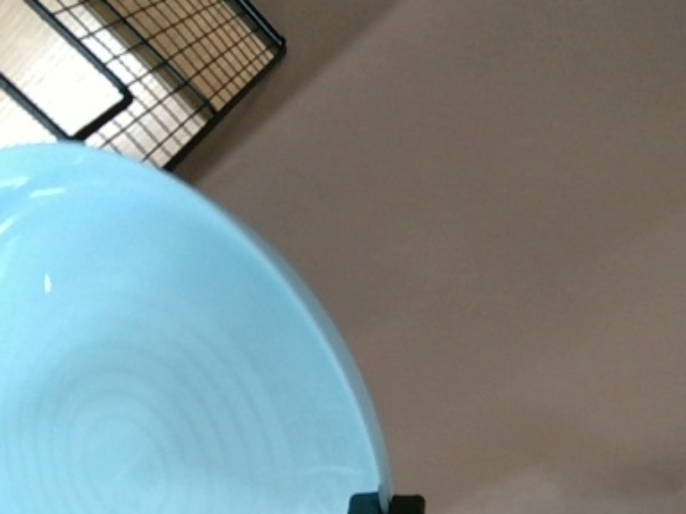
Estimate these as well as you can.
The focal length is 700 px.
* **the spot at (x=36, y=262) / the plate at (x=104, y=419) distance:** 0.05 m
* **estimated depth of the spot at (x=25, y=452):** 0.21 m
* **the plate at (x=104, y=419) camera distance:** 0.20 m
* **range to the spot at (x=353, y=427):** 0.16 m
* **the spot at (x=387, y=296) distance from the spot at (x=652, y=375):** 0.24 m
